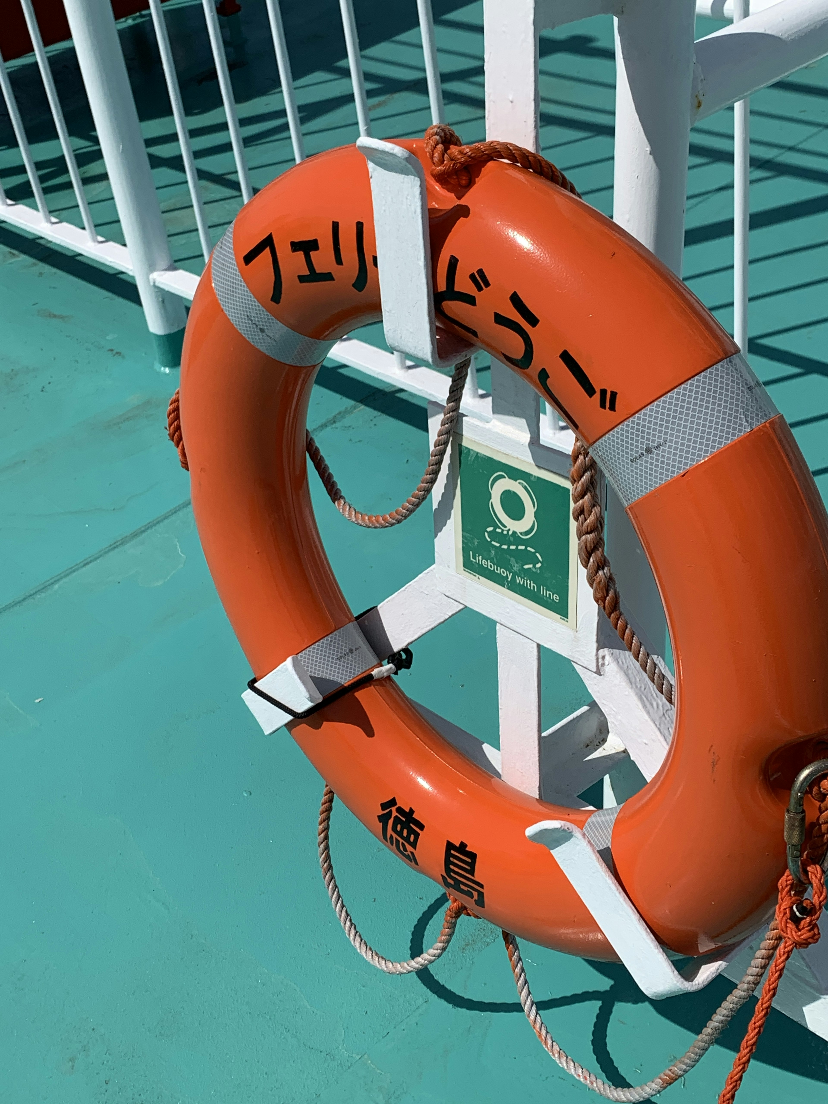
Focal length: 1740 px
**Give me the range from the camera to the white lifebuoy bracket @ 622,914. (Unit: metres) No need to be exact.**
Around 1.5 metres.

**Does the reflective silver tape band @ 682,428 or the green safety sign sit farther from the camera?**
The green safety sign is more distant.

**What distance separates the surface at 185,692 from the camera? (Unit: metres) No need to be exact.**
The surface at 185,692 sits about 2.3 metres away.

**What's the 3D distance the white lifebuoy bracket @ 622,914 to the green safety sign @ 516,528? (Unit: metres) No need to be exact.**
My estimate is 0.4 metres.

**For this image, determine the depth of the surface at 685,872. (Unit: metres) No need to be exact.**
It's about 1.5 metres away.

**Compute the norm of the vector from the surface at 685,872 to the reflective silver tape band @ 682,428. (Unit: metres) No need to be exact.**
~0.4 metres

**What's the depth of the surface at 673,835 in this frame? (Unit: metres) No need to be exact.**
About 1.5 metres from the camera.

